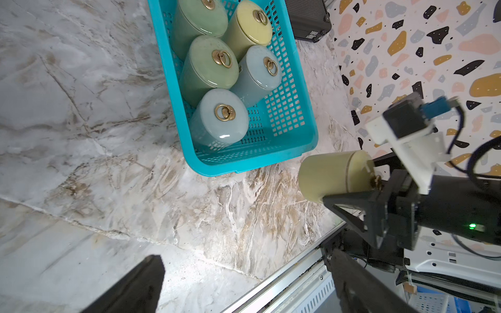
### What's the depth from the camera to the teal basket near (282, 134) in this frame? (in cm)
38.8 centimetres.

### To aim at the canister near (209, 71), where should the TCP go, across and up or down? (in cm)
Move 5.5 centimetres to the left and 8.3 centimetres up to align with the canister near (209, 71).

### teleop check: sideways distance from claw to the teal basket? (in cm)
Something like 7.7 centimetres to the right.

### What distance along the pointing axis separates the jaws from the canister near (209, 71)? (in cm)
Estimated 21.7 centimetres.

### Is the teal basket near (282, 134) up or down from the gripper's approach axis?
In the gripper's frame, pointing straight at the teal basket near (282, 134) requires the gripper to move down.

